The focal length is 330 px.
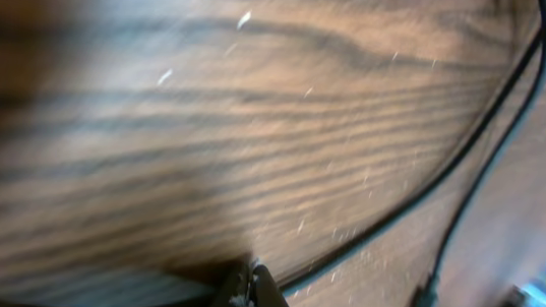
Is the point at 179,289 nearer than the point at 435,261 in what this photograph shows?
Yes

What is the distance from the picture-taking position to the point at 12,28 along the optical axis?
43 mm

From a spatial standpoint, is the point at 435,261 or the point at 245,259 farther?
the point at 435,261

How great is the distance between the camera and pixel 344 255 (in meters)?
0.130

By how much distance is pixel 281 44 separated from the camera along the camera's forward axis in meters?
0.073

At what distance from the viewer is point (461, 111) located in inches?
5.74

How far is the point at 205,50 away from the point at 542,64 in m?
0.188

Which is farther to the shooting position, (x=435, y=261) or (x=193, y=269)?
(x=435, y=261)

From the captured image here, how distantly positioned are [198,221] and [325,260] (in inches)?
2.52

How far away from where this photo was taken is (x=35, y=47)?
1.80 inches

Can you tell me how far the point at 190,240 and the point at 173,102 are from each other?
3.5 centimetres

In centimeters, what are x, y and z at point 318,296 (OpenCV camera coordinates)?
(1.8, 5.7, 13.1)

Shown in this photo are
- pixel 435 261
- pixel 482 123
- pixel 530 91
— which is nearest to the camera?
pixel 482 123

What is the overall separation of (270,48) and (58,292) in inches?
2.61

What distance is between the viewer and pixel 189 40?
0.197 feet

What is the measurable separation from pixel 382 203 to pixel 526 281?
634 millimetres

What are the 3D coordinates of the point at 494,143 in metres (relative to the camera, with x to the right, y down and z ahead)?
(0.123, -0.005, 0.190)

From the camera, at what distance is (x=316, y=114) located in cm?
8.9

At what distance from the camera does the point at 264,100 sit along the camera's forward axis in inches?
3.01

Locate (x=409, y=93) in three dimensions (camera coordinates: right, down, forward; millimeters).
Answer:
(45, -20, 114)

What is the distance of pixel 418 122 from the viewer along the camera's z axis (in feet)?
0.412

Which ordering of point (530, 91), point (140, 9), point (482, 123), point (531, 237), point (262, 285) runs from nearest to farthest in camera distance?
point (140, 9), point (262, 285), point (482, 123), point (530, 91), point (531, 237)
